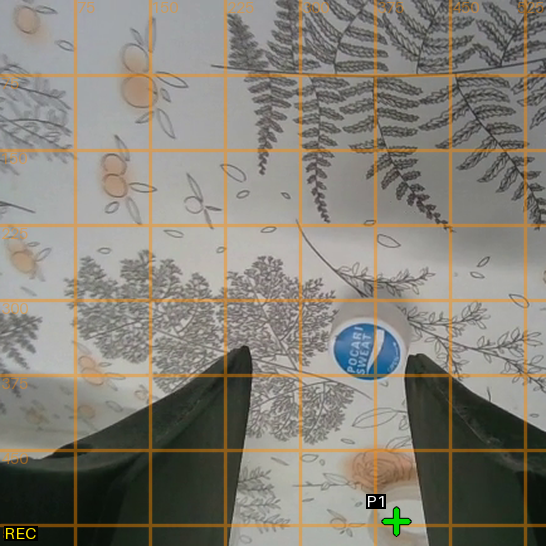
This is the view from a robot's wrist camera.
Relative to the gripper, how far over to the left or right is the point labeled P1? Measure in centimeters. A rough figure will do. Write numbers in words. right: three centimetres
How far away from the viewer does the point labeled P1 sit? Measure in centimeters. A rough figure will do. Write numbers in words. twenty-four centimetres
